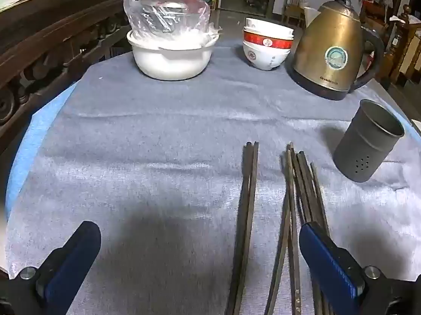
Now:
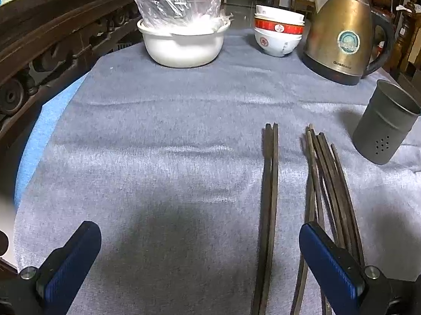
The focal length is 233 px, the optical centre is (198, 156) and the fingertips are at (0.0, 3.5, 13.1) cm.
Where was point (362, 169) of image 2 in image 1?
[341, 188]
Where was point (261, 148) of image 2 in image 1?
[241, 166]
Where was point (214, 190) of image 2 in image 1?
[193, 207]
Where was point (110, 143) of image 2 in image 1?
[96, 157]
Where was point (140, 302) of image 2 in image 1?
[123, 309]
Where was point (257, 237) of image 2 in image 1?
[233, 253]
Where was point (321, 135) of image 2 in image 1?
[301, 154]
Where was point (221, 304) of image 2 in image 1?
[197, 313]
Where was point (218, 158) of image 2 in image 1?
[198, 175]
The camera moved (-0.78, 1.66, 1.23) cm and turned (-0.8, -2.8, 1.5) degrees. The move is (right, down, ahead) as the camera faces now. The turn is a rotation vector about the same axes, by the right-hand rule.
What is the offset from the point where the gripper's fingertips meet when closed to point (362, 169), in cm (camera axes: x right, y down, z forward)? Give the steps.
Same point in image 1: (341, 188)
Lens distortion: too large to triangulate
Estimated depth ≈ 25.6 cm
Right of the camera ≈ 22.1 cm
Down from the camera ≈ 1.8 cm
Offset = (right, down, depth) - fingertips = (22.1, 1.8, 25.6) - (0.0, 3.5, 13.1) = (22.1, -1.7, 12.5) cm
Would the fingertips close on that exact spot? no
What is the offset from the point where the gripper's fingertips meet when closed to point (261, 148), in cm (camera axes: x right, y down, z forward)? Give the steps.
Same point in image 1: (241, 166)
Lens distortion: small
Without the rotation = (241, 166) rotated by (0.8, 2.8, -1.5) degrees = (253, 162)
Parallax in y = 162 - 148 = 14 px
Pixels from centre = 162 - 156 = 6 px
Depth = (focal length · move down - pixels from centre · move ahead) / parallax = (233 · 1.66 - 6 · 1.23) / 14 = (386.78 - 7.38) / 14 = 379.4 / 14 = 27.1 cm
Right of the camera ≈ 7.5 cm
Down from the camera ≈ -0.9 cm
Offset = (right, down, depth) - fingertips = (7.5, -0.9, 27.1) - (0.0, 3.5, 13.1) = (7.5, -4.4, 14.0) cm
Would the fingertips close on that exact spot? no
